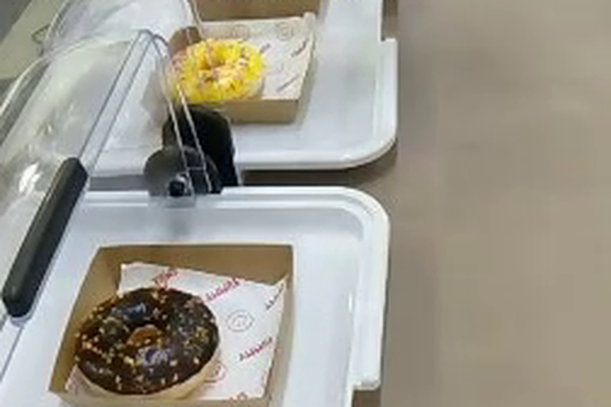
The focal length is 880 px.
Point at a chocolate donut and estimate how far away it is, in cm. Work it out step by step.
Pixel: (151, 342)
Edges: (78, 338), (216, 346)
Apparent span = √((216 − 78)² + (346 − 338)²) = 138 px
Real span ≈ 9.0 cm
Depth = focal length × real span ÷ apparent span = 880 × 9.0 ÷ 138 = 57.4 cm
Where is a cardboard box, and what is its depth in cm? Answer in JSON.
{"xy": [248, 260], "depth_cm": 60.4}
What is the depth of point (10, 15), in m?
2.897
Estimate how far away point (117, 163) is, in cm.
71.2
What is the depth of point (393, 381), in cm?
54.1
